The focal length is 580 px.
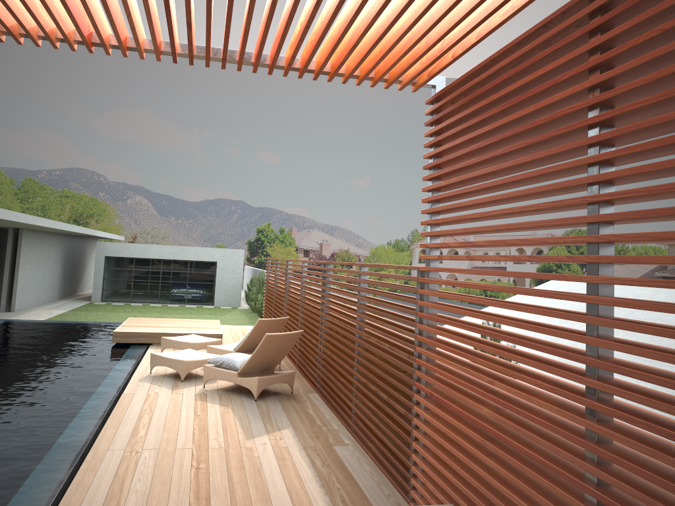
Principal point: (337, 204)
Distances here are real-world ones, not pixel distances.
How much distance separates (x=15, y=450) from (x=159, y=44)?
3.70m

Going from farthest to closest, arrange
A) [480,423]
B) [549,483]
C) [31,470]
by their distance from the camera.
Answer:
[31,470]
[480,423]
[549,483]

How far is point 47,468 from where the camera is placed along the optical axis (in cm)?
461

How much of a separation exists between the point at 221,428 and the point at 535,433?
12.9 feet

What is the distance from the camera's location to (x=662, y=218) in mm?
2168

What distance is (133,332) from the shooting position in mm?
10836

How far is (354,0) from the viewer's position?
10.4 ft

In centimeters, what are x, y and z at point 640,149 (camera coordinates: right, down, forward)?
(116, -21, 223)

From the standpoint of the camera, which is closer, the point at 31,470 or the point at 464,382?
the point at 464,382

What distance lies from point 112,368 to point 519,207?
24.3 ft

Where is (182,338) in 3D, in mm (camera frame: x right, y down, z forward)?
(-2686, 2334, 10078)

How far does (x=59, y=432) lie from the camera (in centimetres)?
553

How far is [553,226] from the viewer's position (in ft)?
9.32

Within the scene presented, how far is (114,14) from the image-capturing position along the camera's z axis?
342cm

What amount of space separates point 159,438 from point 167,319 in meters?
8.05

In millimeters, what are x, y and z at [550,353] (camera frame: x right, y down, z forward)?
(985, 692, 2699)

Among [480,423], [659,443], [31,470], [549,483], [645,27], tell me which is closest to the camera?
[659,443]

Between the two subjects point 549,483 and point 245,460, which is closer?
point 549,483

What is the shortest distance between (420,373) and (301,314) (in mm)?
5195

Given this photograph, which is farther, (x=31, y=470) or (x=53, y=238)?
(x=53, y=238)

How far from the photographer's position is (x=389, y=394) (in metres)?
5.01

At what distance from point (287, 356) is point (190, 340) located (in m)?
1.71

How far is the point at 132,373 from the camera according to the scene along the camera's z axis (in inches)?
336
